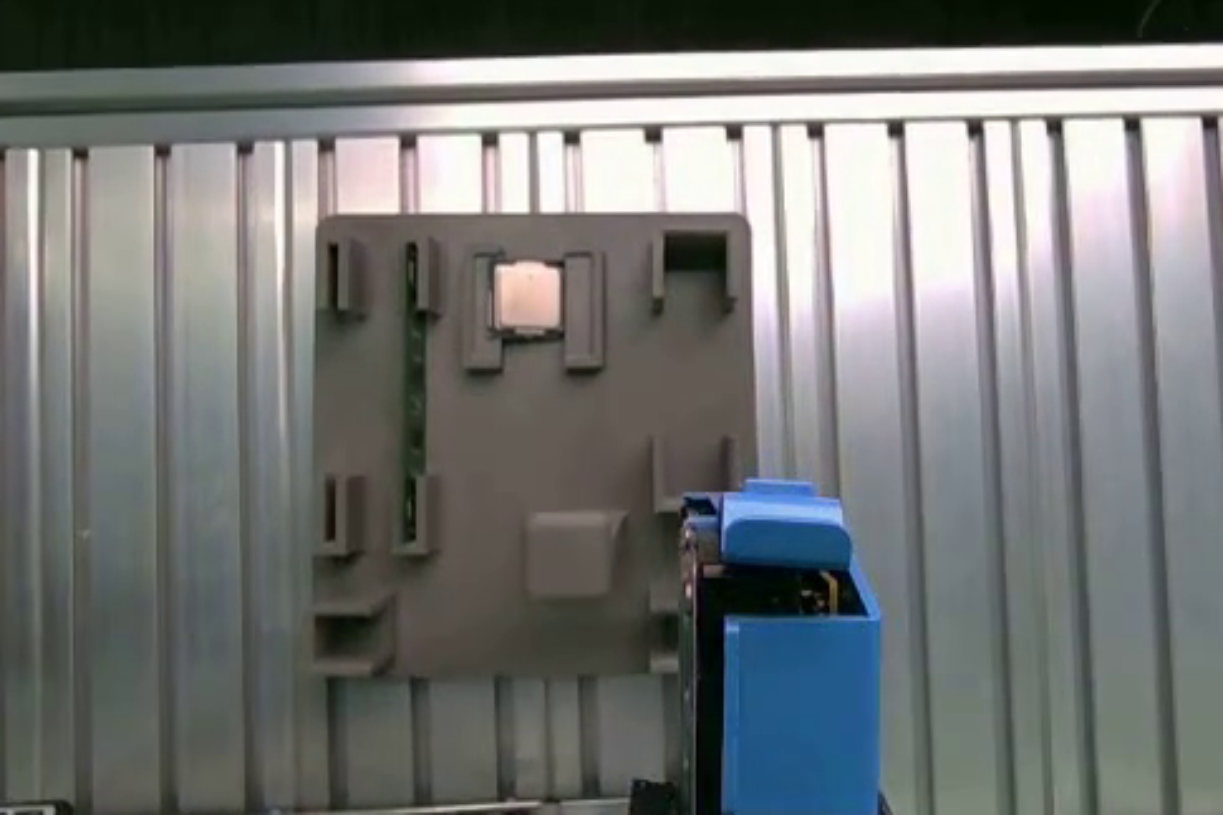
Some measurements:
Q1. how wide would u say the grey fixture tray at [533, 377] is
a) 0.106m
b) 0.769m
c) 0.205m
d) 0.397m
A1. c

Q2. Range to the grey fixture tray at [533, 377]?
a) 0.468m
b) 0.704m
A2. a

